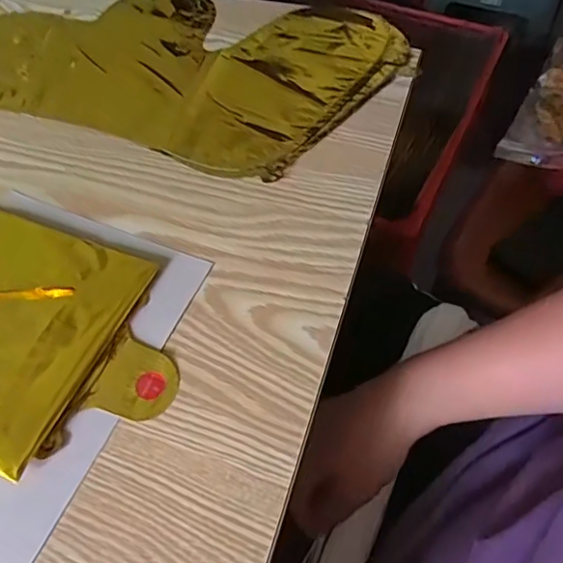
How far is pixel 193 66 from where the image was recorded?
456mm

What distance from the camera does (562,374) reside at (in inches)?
13.92

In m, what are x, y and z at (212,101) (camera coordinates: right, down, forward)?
(-0.054, -0.141, 0.425)

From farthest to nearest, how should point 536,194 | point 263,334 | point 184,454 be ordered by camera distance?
point 536,194 → point 263,334 → point 184,454

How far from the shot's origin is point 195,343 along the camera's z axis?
0.321 metres

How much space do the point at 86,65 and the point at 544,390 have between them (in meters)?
0.428

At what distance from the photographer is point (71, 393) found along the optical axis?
0.305 m

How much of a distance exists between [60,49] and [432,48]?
723 millimetres

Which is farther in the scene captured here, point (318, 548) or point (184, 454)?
point (318, 548)

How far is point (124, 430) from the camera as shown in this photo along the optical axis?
296 mm

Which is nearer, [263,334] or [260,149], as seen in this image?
[263,334]

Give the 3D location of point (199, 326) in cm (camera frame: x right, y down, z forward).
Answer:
(-4.8, 2.6, 32.7)

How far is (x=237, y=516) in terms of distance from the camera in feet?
0.893

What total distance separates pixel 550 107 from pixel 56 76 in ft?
2.194

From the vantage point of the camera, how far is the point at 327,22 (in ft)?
1.556

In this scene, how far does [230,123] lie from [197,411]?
22.3cm

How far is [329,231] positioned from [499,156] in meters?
0.475

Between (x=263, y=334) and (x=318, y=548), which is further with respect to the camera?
(x=318, y=548)

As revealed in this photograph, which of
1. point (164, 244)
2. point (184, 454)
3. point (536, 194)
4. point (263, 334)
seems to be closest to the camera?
point (184, 454)

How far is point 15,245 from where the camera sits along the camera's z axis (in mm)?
358

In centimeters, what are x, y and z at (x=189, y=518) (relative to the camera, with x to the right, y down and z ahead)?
(-4.4, 11.2, 27.3)

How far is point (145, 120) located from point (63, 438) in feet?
0.796

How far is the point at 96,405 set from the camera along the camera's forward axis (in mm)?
303
